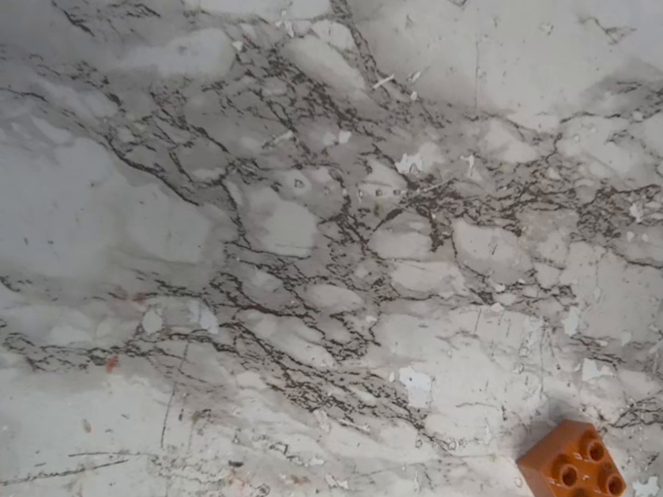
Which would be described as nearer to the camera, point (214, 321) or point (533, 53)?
point (214, 321)

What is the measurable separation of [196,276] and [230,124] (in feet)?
0.189

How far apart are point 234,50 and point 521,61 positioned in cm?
13.0

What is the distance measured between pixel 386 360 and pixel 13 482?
13.7 centimetres

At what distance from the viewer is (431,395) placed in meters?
0.215

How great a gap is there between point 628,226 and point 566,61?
3.17 inches

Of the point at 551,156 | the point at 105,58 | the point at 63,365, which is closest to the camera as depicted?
the point at 63,365

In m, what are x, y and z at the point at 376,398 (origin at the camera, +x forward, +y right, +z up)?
(0.211, 0.019, -0.058)

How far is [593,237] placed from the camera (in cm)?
24.5

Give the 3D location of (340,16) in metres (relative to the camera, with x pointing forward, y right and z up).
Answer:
(0.238, 0.006, 0.090)

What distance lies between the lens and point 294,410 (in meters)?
0.204

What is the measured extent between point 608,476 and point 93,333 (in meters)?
0.206

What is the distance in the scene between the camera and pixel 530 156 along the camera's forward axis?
0.245m

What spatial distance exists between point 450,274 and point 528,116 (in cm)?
8.2

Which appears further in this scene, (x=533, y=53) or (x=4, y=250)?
(x=533, y=53)

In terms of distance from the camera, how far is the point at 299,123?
225mm

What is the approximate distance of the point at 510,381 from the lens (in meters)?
0.224

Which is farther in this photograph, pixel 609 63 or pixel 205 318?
pixel 609 63

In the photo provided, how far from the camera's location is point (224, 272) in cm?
20.8

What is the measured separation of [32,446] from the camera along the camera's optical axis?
0.607 ft

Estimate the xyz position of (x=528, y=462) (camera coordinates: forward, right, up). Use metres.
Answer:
(0.212, 0.085, -0.086)

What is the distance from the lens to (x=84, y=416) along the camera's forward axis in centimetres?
19.0

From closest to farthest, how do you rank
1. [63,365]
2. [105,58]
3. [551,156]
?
1. [63,365]
2. [105,58]
3. [551,156]
